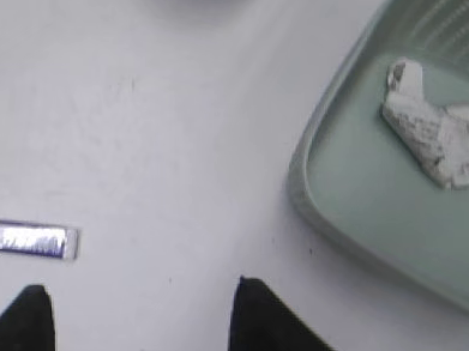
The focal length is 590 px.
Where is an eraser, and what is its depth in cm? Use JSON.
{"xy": [37, 240], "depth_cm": 36.3}
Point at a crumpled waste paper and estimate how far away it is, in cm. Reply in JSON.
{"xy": [442, 128], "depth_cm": 33.5}
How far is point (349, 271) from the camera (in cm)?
36.1
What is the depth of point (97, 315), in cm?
36.3
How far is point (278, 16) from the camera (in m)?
0.362
